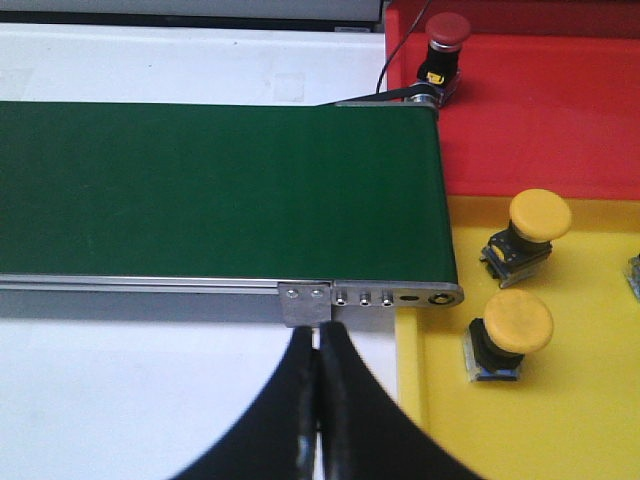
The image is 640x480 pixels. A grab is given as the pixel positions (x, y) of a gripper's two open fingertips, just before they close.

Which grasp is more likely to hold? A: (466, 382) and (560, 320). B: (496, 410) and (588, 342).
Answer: A

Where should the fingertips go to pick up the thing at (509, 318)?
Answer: [[463, 304], [547, 372]]

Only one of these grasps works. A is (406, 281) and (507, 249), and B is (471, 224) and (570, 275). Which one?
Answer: B

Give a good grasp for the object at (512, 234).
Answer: [[485, 215], [568, 261]]

